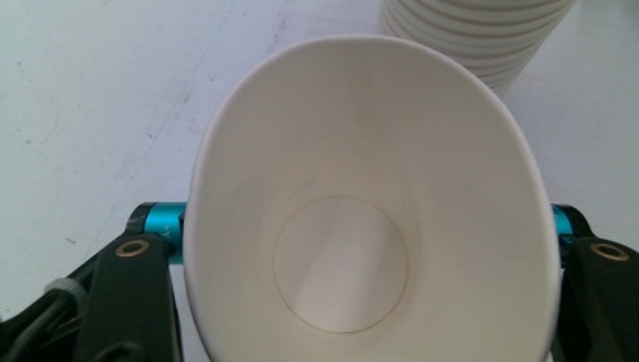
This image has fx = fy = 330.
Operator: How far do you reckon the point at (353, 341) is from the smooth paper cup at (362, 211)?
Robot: about 5.2cm
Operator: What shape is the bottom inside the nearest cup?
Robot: Round, like a circle.
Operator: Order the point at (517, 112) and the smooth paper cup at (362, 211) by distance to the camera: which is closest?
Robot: the smooth paper cup at (362, 211)
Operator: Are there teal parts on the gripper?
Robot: Yes, on both sides.
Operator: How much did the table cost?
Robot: The photo can't show that.
